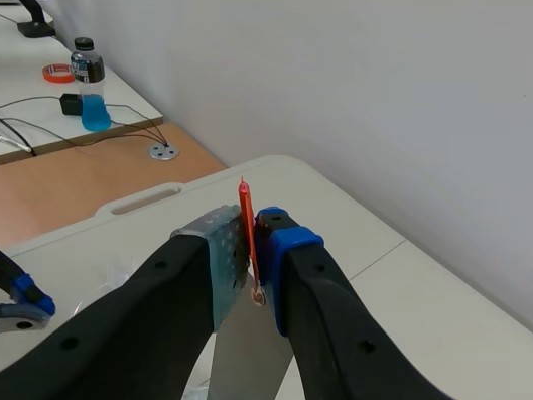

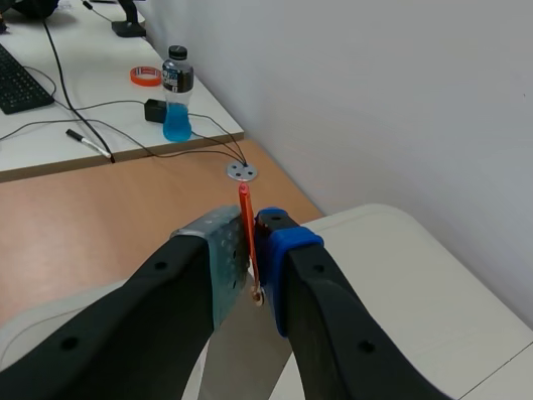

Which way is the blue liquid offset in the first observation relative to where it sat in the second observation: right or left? left
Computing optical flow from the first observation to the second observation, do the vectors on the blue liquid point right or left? right
